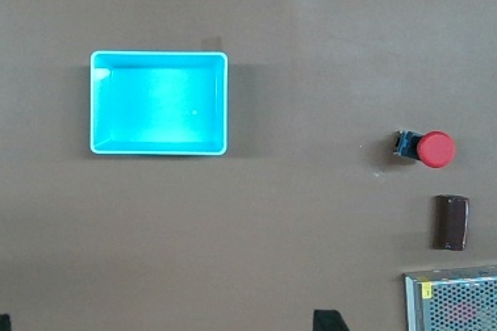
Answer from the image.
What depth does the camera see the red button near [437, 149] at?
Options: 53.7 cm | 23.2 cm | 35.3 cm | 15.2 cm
53.7 cm
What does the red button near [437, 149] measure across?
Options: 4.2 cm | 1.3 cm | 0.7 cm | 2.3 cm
4.2 cm
